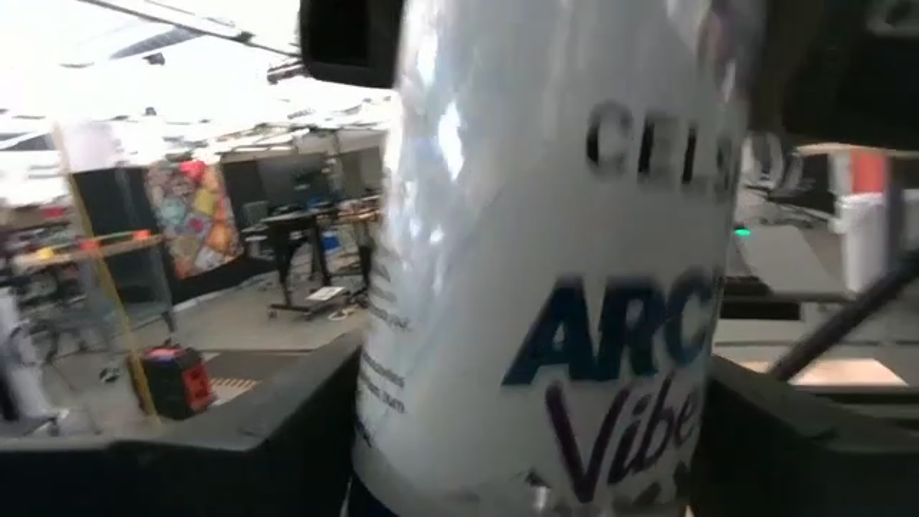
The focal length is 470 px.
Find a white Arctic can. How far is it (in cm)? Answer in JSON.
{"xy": [566, 138], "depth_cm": 5.9}
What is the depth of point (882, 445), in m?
0.055
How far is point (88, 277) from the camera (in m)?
3.531
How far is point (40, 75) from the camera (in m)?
3.743
